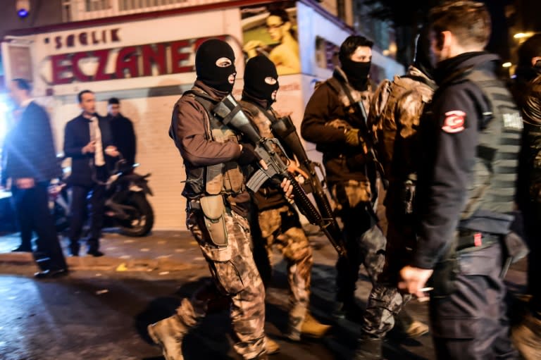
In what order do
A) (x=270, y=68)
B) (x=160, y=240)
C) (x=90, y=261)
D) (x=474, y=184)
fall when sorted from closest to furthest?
(x=474, y=184) < (x=270, y=68) < (x=90, y=261) < (x=160, y=240)

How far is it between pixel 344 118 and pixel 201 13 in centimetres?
493

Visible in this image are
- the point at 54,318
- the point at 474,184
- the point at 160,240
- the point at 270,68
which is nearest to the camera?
the point at 474,184

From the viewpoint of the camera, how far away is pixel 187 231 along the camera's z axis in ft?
28.7

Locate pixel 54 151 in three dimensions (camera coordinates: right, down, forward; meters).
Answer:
(-2.42, -0.32, 6.32)

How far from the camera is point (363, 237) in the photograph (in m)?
4.24

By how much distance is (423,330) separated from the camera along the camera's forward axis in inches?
159

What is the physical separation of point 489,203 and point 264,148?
64.2 inches

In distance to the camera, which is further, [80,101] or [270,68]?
[80,101]

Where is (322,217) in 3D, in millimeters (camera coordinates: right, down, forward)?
(382, 272, 4102)

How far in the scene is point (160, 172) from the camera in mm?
8945

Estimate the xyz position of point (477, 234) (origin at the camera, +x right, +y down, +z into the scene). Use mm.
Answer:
(855, 224, 2332)

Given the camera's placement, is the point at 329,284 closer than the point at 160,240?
Yes

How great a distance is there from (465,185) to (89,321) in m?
3.57

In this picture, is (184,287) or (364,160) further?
(184,287)

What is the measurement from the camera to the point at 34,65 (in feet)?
31.0

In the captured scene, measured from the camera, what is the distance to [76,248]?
702 cm

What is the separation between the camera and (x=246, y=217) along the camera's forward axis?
3568 millimetres

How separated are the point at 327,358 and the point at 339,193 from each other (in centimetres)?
126

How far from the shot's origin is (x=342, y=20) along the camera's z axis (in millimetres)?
11844

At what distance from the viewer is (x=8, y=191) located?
7.46 metres

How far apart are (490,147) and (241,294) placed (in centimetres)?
169

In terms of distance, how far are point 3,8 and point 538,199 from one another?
1007cm
